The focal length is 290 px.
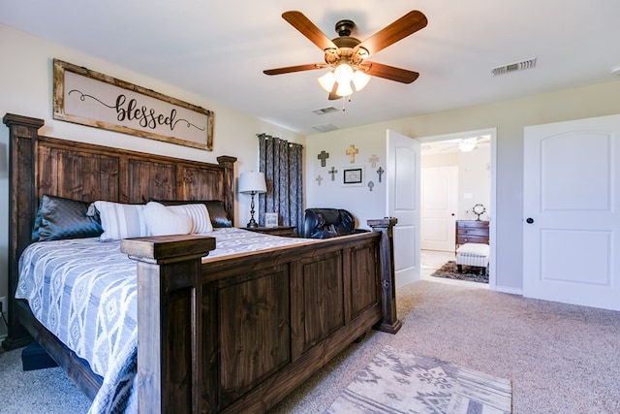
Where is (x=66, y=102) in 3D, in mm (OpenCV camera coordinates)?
(-1993, -856, 2398)

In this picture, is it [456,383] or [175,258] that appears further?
[456,383]

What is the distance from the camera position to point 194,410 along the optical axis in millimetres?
917

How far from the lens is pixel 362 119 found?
14.2ft

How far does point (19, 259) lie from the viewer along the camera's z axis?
2.04 metres

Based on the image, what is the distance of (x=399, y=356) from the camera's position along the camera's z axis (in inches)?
77.8

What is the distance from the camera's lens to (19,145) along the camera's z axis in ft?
6.87

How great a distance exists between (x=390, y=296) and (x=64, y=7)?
10.2 ft

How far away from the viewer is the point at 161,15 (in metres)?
2.00

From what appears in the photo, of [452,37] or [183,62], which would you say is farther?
[183,62]

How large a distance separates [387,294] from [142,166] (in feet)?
8.30

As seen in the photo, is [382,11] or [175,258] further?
[382,11]

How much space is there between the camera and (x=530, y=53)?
2471 millimetres

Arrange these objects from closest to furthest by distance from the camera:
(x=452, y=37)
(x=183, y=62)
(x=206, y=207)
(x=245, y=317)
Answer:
1. (x=245, y=317)
2. (x=452, y=37)
3. (x=183, y=62)
4. (x=206, y=207)

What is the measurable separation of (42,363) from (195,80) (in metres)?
2.59

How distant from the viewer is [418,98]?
3.47 metres

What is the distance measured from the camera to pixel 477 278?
420cm

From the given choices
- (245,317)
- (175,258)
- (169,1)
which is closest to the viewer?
(175,258)

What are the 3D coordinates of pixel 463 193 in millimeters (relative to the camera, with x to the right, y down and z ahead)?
(3441, -304, 6570)

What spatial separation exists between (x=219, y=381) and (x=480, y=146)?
22.7 ft

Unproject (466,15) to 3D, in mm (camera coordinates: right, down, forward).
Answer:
(1054, -1292, 1975)

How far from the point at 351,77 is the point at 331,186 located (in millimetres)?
2915

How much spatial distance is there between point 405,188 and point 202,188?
100 inches
